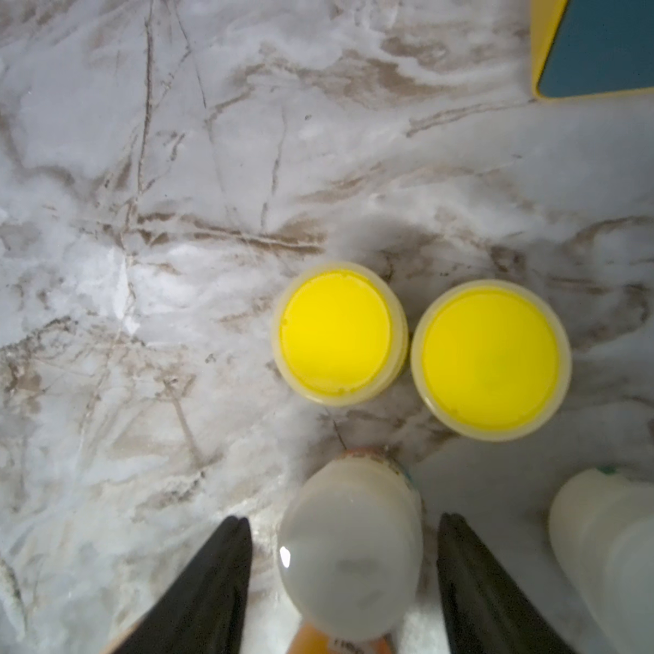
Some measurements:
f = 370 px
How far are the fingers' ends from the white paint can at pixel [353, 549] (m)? 0.012 m
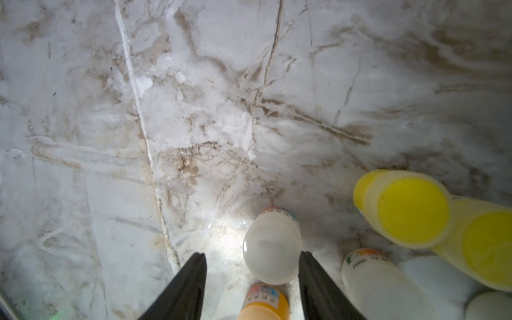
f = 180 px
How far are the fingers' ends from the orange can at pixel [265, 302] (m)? 0.042 m
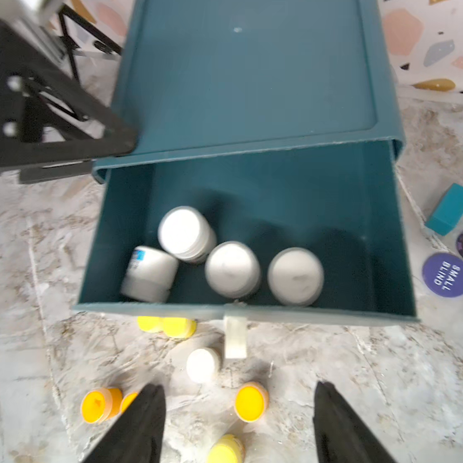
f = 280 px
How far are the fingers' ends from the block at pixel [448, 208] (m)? 0.340 m
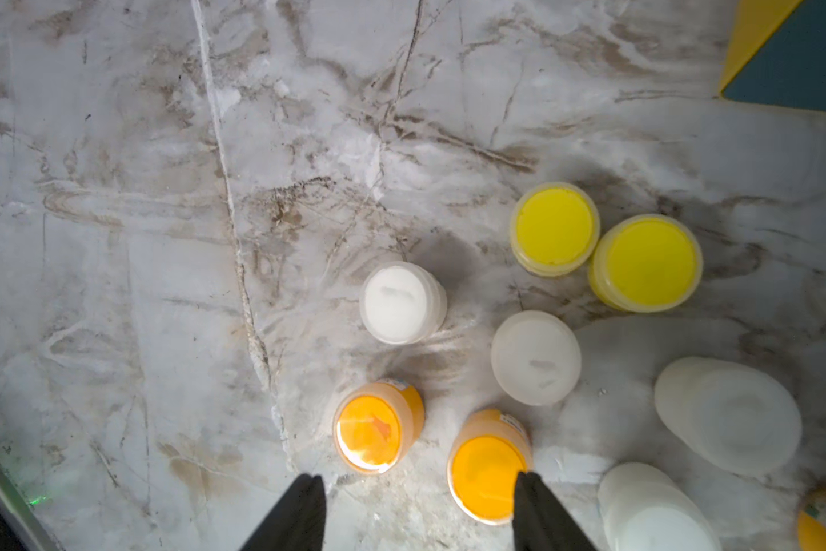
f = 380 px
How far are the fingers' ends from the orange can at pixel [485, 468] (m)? 0.061 m
